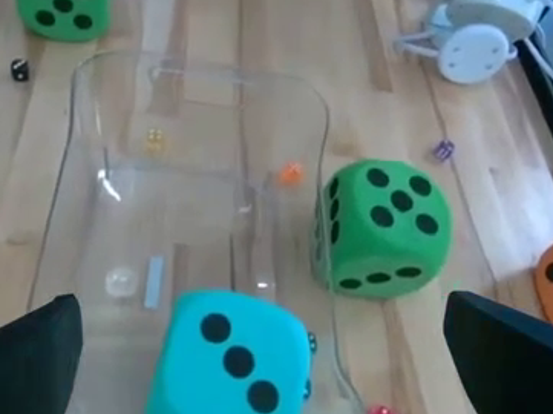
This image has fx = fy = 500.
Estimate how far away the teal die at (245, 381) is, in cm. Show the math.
Actual span ≈ 7.7 cm
Edges: (160, 360), (304, 396)
Apparent span = √((304 - 160)² + (396 - 360)²) = 148 px
Depth = focal length · actual span / apparent span = 500 · 7.7 / 148 = 26.0 cm
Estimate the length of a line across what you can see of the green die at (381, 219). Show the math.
Actual span ≈ 10.0 cm
Edges: (381, 161), (381, 296)
Apparent span = 296 - 161 = 135 px
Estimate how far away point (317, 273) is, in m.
0.383
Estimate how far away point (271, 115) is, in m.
0.474
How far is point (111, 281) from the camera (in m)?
0.359
